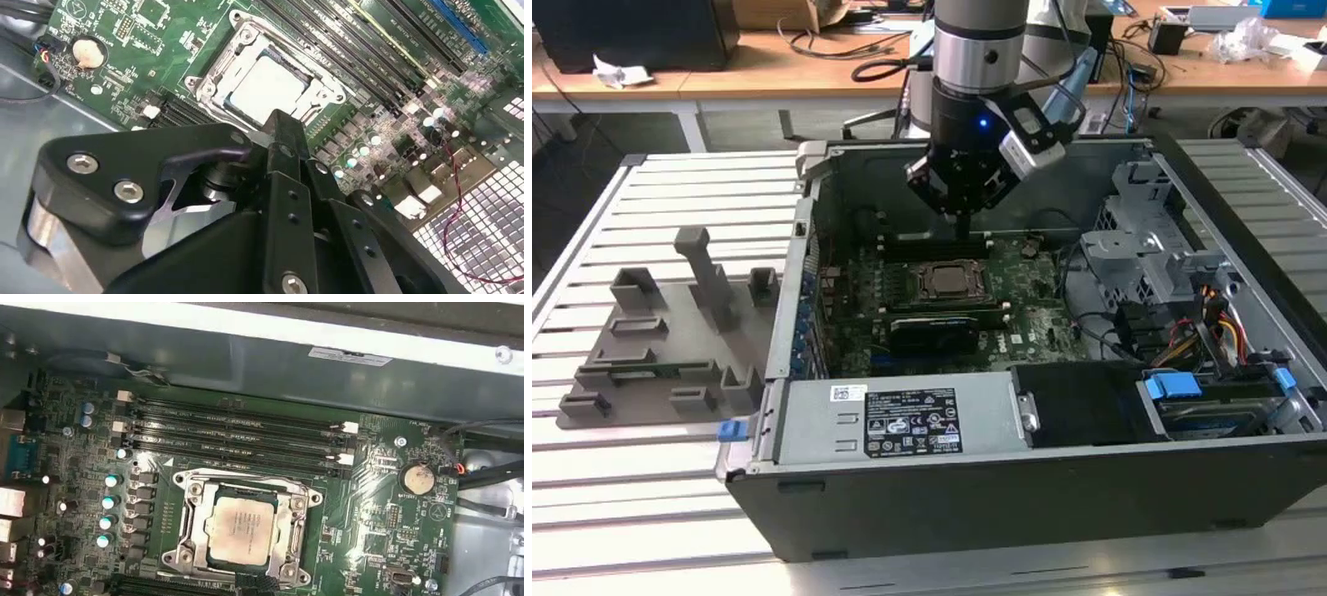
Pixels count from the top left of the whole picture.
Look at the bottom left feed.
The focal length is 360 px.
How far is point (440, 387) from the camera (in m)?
0.165
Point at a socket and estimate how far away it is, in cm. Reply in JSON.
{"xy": [192, 536], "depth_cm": 24.6}
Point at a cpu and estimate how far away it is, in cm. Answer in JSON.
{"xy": [241, 527], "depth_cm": 24.3}
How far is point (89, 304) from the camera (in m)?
0.100
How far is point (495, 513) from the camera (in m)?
0.262
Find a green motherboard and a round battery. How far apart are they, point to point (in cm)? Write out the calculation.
Green motherboard: at (380, 529), depth ~ 24.9 cm
Round battery: at (416, 476), depth ~ 24.3 cm
Gap in the image plane ~ 4.4 cm
Depth gap = 24.9 - 24.3 = 0.6 cm
Distance = sqrt(gap in the image plane**2 + depth gap**2) = sqrt(4.4**2 + 0.6**2) = 4.4 cm
